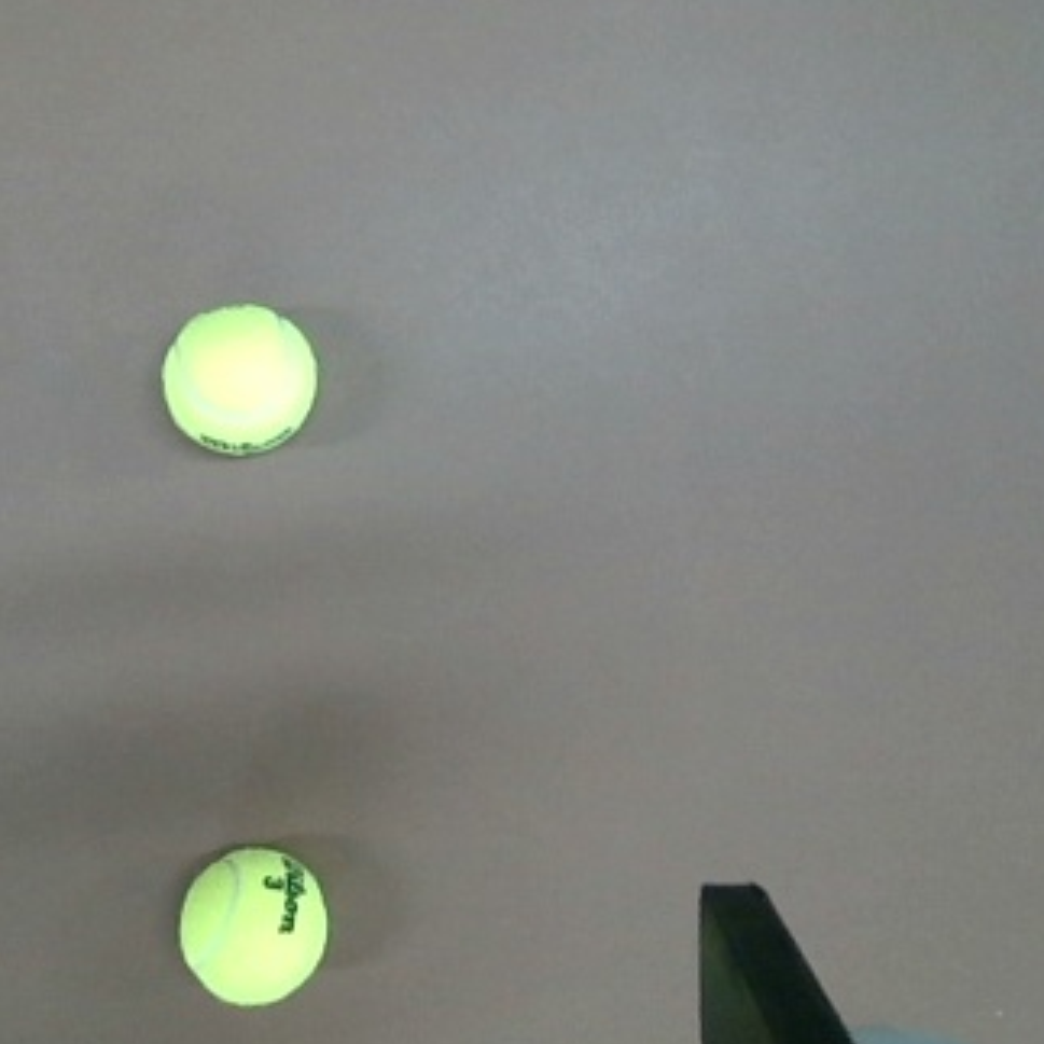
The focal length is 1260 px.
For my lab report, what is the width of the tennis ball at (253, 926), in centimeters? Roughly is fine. Around 7 cm, I'd say.
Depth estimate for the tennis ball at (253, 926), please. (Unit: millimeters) It's roughly 550 mm from the lens.
